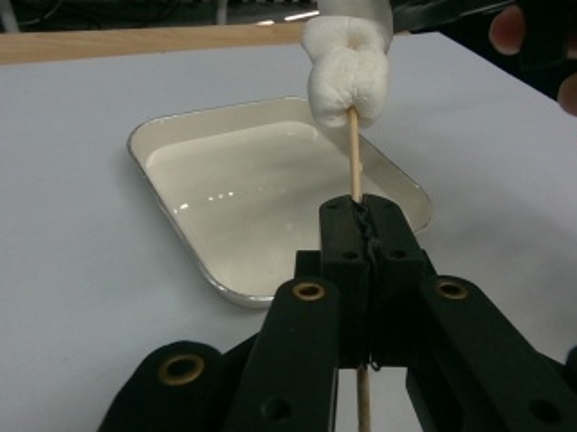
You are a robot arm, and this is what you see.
far object the point at (x=85, y=308) vs the point at (x=125, y=161):
point at (x=125, y=161)
